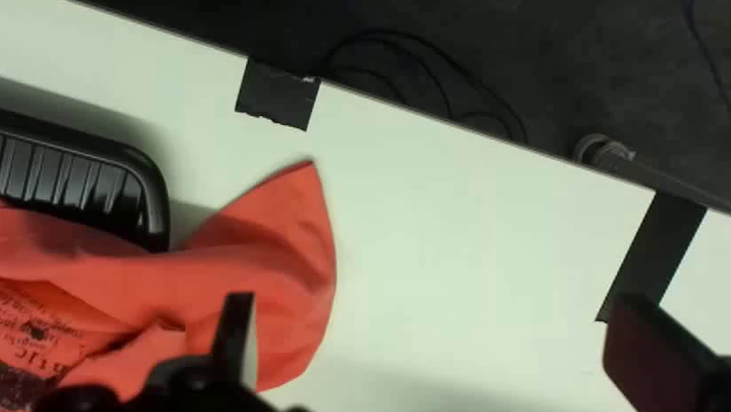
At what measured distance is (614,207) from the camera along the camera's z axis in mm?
505

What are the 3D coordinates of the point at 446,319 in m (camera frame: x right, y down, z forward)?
(0.062, 0.088, 0.507)

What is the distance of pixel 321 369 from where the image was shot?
1.634ft

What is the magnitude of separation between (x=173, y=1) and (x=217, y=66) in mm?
856

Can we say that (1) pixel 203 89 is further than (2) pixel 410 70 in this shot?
No

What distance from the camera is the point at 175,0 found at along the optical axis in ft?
3.841

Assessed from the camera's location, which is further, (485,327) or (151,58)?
(485,327)

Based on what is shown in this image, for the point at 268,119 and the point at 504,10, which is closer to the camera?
the point at 268,119

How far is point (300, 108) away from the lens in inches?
16.74

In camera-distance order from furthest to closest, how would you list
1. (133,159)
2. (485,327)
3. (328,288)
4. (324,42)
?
(324,42)
(485,327)
(328,288)
(133,159)

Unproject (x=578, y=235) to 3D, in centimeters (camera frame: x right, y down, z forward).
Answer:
(15.8, 2.2, 50.6)

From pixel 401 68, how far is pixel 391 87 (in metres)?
0.040

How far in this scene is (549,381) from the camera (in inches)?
21.61

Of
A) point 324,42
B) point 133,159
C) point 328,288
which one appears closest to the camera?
point 133,159

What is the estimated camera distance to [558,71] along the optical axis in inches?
54.32

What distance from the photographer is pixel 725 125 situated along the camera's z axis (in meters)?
1.504

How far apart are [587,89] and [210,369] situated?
1405 millimetres

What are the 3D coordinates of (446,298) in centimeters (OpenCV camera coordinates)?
(6.1, 7.0, 50.0)

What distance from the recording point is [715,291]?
21.80 inches

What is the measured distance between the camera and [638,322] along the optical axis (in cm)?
14.9

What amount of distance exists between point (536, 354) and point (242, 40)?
2.909ft

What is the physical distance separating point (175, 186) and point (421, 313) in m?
0.208

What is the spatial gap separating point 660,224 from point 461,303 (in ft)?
0.531
